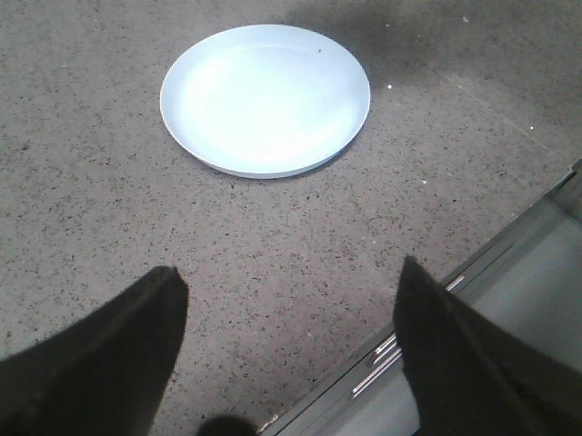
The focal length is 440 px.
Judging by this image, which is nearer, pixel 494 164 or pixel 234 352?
pixel 234 352

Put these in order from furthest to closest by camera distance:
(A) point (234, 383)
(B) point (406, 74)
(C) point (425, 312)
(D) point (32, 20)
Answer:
1. (D) point (32, 20)
2. (B) point (406, 74)
3. (A) point (234, 383)
4. (C) point (425, 312)

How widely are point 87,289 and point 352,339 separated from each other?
185mm

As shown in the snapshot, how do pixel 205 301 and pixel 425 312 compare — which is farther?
pixel 205 301

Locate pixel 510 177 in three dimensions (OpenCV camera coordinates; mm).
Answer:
(178, -16, 365)

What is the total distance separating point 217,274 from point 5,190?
7.46 inches

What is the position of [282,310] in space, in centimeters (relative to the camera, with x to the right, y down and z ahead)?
(-0.6, 7.7, 30.4)

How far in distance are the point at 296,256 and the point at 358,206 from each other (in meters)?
0.066

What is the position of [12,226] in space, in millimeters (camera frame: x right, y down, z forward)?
(-211, 22, 340)

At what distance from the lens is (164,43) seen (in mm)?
459

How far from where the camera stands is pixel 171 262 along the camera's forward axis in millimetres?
321

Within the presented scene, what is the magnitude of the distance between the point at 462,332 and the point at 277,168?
0.285 metres

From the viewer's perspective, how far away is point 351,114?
1.284ft

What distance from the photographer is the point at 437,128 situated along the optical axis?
15.54 inches

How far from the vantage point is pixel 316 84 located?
420 mm

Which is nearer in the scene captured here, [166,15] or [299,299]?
[299,299]

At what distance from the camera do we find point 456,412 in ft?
0.275

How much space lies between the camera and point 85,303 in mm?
306

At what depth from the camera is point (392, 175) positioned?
36.6 cm

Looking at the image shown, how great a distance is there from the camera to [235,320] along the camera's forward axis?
0.300 metres

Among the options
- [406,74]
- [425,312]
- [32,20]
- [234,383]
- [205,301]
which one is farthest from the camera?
[32,20]

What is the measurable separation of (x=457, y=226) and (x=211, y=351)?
20.1cm

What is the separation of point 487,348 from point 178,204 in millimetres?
299
